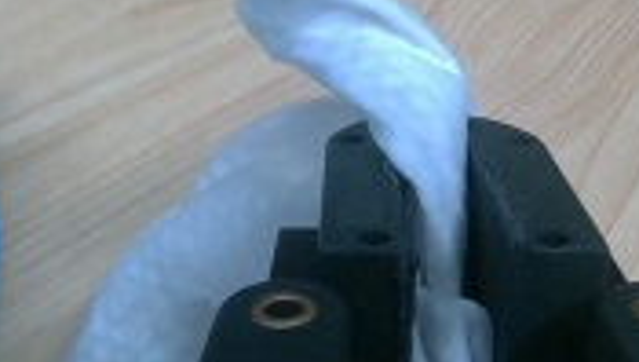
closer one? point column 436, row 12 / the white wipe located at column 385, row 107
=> the white wipe located at column 385, row 107
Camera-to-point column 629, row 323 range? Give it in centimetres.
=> 6.8 centimetres
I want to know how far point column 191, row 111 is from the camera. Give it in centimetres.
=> 17.5 centimetres
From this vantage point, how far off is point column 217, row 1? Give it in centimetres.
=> 19.5 centimetres
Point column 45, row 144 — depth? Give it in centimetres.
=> 16.8 centimetres
